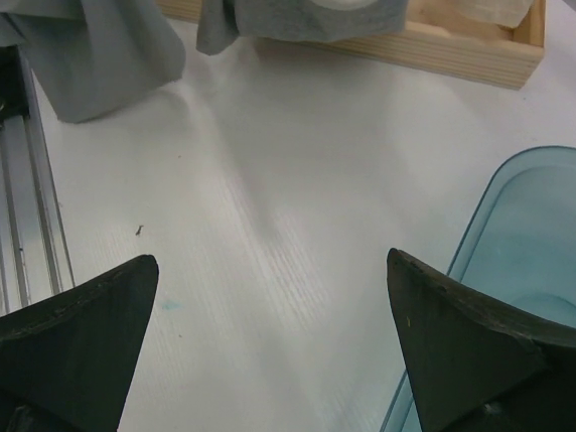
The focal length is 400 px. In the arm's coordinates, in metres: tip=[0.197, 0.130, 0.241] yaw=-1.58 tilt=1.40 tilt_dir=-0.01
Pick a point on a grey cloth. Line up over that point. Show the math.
Grey cloth: pixel (248, 0)
Spot straight below the gripper: (276, 361)
Error right in the image ~ -0.027 m
Error up in the image ~ 0.289 m
Image right, in the arm's axes = (cos(yaw), sin(yaw)) = (cos(-1.58), sin(-1.58)) = (-0.009, -1.000)
Image up, in the arm's axes = (-sin(yaw), cos(yaw)) = (1.000, -0.009)
Move = error right * image right + error up * image up = -0.027 * (-0.009, -1.000) + 0.289 * (1.000, -0.009) = (0.289, 0.024) m
Goal = tip + move = (0.197, 0.130) + (0.289, 0.024) = (0.486, 0.154) m
Length of the move = sqrt(0.289**2 + 0.024**2) = 0.290 m
Lined up to begin with (within 0.02 m)? 0.290 >= 0.02, so no
